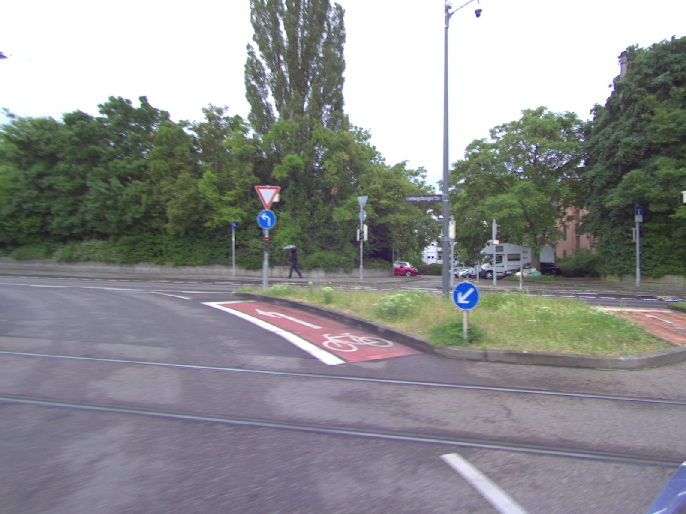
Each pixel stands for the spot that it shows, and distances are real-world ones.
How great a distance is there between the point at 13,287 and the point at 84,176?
551 inches

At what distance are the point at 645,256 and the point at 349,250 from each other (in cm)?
1567

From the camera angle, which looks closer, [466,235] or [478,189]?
[478,189]

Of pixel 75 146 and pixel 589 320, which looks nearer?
pixel 589 320

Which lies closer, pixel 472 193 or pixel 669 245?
pixel 669 245

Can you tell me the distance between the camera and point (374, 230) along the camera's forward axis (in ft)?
93.0

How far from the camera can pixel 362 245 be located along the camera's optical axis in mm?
26280

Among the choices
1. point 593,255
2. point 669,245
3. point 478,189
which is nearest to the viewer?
point 669,245

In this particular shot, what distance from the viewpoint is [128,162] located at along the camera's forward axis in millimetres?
24744

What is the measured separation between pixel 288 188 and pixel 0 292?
15.2 m

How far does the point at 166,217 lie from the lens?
82.8ft

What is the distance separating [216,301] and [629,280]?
2227 centimetres

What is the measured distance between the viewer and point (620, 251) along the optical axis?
75.3 feet

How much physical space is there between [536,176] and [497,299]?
21.7m

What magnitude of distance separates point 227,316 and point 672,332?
8.39 m

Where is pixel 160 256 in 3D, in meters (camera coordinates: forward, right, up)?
(25.40, -10.80, 0.05)

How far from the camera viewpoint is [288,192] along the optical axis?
83.5 feet

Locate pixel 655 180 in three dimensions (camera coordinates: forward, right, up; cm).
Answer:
(1904, 1426, 333)

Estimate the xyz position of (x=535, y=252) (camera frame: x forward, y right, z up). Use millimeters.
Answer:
(30740, 14086, 341)

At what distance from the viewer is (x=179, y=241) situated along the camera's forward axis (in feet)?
81.7

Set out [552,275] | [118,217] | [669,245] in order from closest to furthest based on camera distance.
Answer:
[669,245] → [118,217] → [552,275]

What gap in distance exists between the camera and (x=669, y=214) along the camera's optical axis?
20382 mm

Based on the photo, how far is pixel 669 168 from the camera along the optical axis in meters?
18.0
